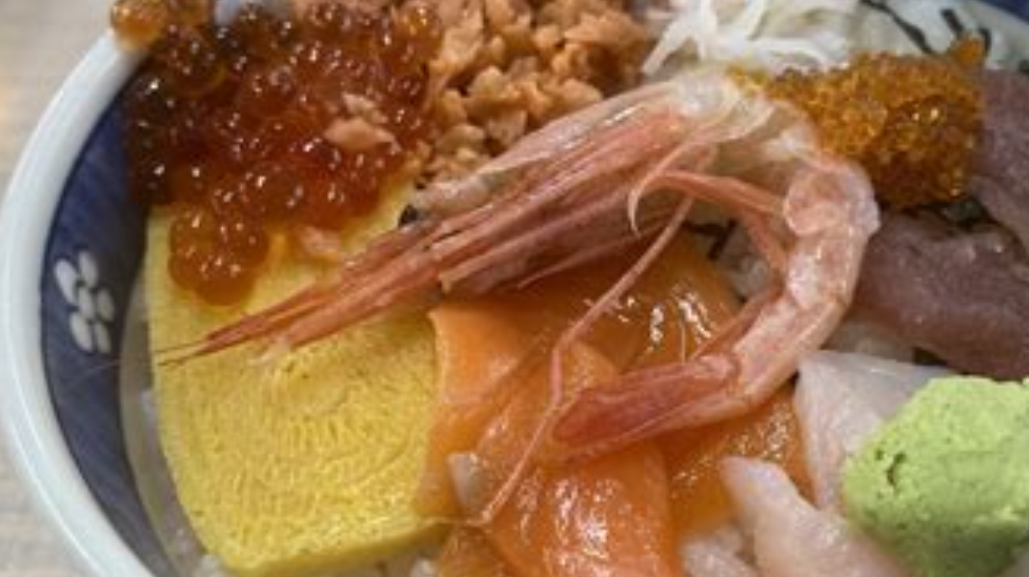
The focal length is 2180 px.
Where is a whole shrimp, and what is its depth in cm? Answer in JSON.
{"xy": [626, 212], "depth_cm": 25.5}
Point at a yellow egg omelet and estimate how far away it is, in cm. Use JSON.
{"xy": [291, 430], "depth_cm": 24.7}
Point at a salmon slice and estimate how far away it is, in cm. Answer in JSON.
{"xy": [601, 499], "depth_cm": 23.2}
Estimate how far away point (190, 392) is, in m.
0.250
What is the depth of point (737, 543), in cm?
23.9
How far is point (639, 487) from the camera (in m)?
0.235
